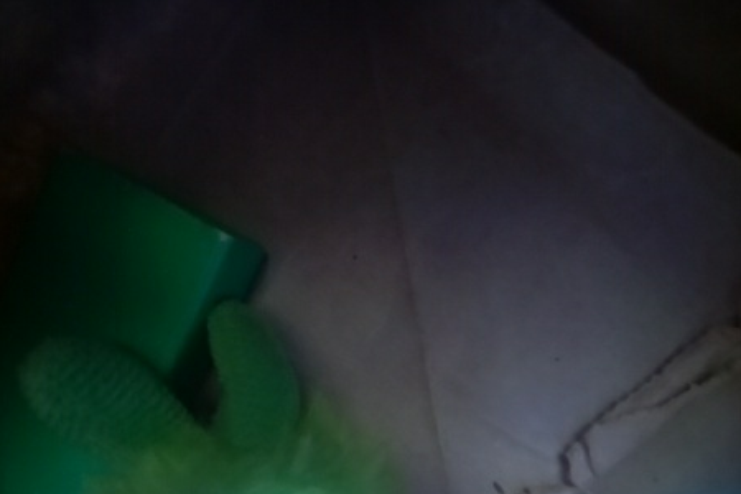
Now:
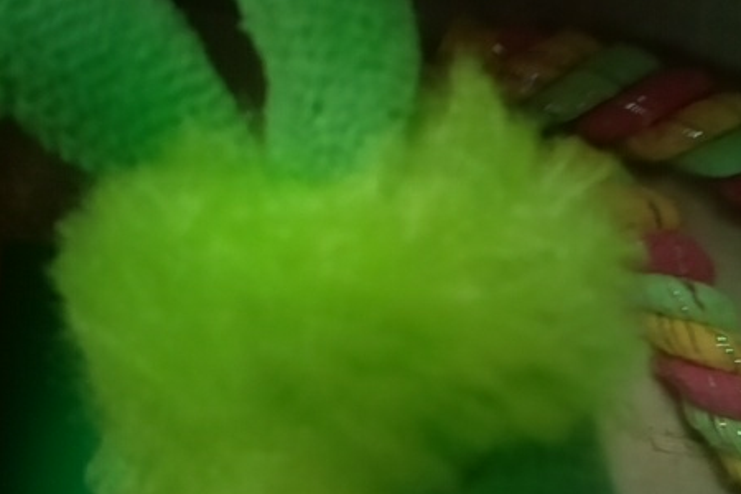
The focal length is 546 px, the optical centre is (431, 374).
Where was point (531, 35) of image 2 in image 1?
out of view
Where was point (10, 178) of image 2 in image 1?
[113, 53]
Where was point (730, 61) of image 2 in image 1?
out of view
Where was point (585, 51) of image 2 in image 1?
out of view
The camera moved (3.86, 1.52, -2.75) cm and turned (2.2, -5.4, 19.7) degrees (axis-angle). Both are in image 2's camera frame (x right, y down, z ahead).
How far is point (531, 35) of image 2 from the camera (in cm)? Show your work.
Same point in image 1: out of view, so can't triangulate
Depth by eye ≈ 9.6 cm
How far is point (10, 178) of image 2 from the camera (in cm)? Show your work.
Same point in image 1: (113, 53)
Lens distortion: too large to triangulate
Depth by eye ≈ 11.3 cm
